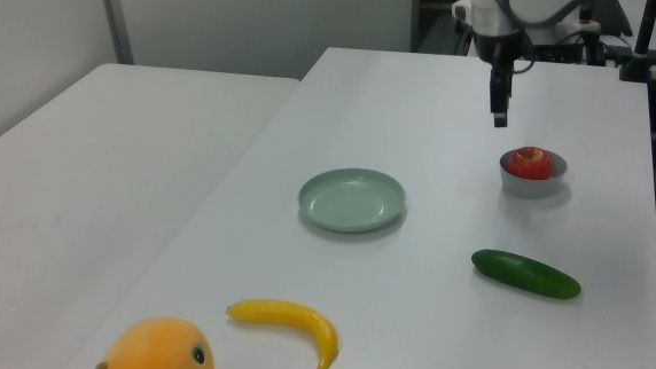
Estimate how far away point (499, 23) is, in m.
1.089
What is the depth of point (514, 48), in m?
1.127
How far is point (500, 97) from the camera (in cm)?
114.7
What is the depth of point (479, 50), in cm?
115.4
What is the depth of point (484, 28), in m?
1.105
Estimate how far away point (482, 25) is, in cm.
110.6
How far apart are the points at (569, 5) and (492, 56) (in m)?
0.204
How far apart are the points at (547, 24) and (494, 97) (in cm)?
18.9
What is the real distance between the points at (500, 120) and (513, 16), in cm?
24.1
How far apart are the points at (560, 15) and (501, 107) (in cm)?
22.3
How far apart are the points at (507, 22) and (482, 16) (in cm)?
4.0
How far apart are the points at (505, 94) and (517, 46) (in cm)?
7.8
